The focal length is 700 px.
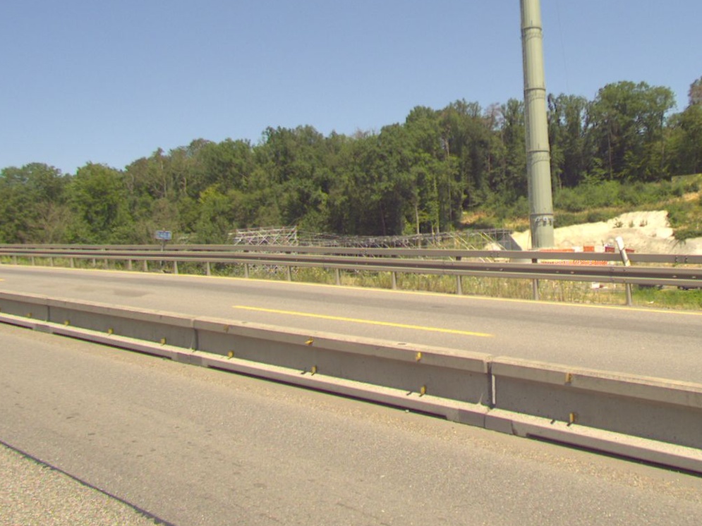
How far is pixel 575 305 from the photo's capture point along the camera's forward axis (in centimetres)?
1245

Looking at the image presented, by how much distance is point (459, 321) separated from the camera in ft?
35.8

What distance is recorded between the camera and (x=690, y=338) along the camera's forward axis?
28.2ft

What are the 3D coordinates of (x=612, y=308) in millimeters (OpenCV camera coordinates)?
(4533, 777, 11840)

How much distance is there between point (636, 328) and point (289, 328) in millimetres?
5040

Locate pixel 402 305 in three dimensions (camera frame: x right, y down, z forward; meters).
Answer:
(1.00, 0.77, 13.24)

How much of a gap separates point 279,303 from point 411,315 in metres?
3.42

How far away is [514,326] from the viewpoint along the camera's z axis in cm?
1037

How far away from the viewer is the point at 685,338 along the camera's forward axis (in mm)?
8625

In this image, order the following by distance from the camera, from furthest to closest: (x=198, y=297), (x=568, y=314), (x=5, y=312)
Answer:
(x=198, y=297), (x=5, y=312), (x=568, y=314)

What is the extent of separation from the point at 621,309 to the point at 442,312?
3.09 metres

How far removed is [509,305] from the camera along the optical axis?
12.8 m

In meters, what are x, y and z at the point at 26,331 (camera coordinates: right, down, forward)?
(-4.87, 0.98, 11.39)

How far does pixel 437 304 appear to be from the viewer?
13.6 m

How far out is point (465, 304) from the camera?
43.5ft

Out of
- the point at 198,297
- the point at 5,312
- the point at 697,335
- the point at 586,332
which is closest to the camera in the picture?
the point at 697,335

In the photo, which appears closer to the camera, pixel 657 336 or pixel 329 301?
pixel 657 336

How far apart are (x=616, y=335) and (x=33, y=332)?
8441 millimetres

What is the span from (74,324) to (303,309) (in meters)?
4.02

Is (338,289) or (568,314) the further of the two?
(338,289)

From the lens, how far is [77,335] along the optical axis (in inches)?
394

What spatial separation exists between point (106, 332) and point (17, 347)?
1.19m

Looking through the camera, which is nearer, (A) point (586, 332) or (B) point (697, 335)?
(B) point (697, 335)
